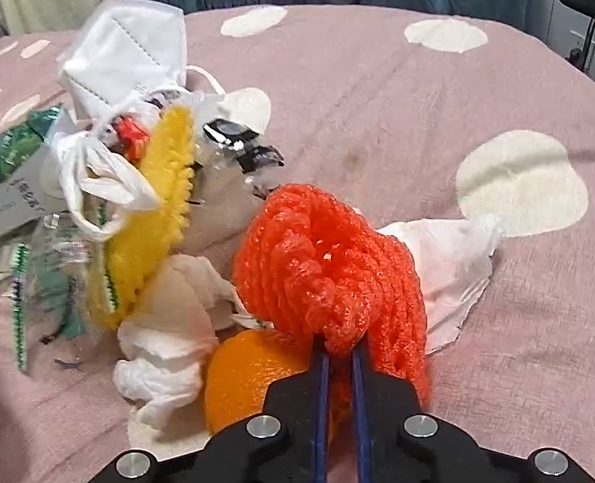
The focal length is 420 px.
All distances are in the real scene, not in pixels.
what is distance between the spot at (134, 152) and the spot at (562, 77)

approximately 27.5 cm

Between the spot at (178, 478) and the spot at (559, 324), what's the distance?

approximately 13.7 cm

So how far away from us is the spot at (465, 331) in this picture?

approximately 15.0 cm

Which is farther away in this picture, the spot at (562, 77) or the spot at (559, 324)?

the spot at (562, 77)

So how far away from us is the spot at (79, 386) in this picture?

approximately 17.1 cm

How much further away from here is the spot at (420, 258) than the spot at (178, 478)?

approximately 9.5 cm

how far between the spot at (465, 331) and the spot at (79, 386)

approximately 17.2 cm

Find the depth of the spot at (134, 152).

approximately 18.1 cm

